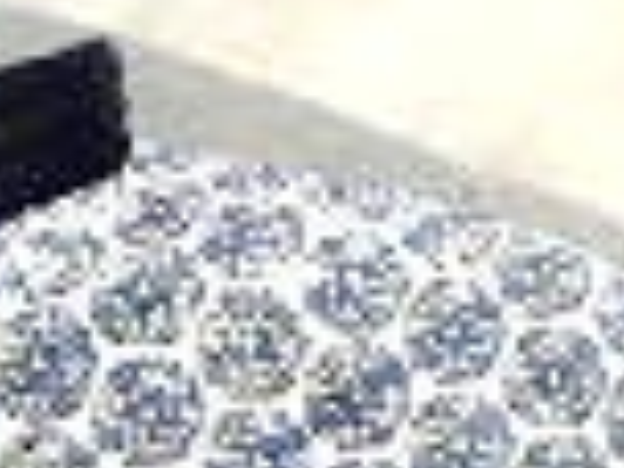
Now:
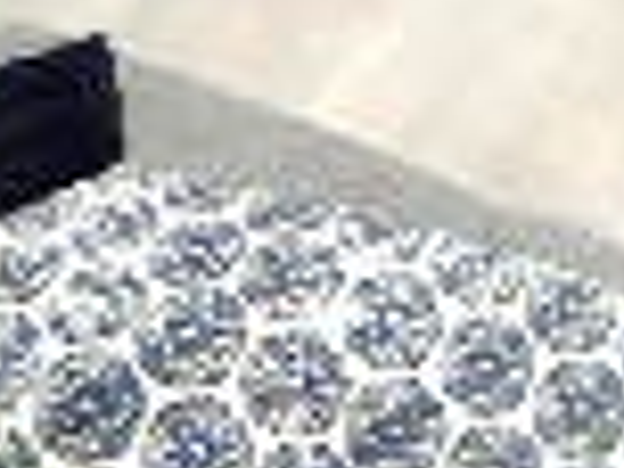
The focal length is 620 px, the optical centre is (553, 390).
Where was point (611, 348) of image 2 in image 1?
[586, 314]
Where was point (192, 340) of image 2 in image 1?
[146, 299]
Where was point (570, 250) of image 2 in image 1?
[555, 222]
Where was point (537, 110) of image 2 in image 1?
[537, 105]
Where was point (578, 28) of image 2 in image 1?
[580, 24]
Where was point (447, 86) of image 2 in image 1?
[447, 80]
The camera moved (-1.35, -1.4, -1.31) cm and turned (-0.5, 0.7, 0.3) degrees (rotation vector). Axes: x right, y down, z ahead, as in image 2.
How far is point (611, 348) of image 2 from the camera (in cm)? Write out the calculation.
Match in image 1: (586, 314)
Lens distortion: small
Without the rotation = (586, 314) rotated by (0.5, -0.7, -0.3) degrees = (578, 308)
Parallax in y = 308 - 348 = -40 px
Pixels from centre = 308 - 390 = -82 px
Depth = (focal length * move down - pixels from centre * move ahead) / parallax = (620 * (-1.4) - (-82) * (-1.31)) / (-40) = (-868 - 107.42) / (-40) = -975.42 / (-40) = 24.4 cm
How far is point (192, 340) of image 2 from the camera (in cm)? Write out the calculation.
Match in image 1: (146, 299)
Lens distortion: too large to triangulate
Depth ≈ 19.1 cm
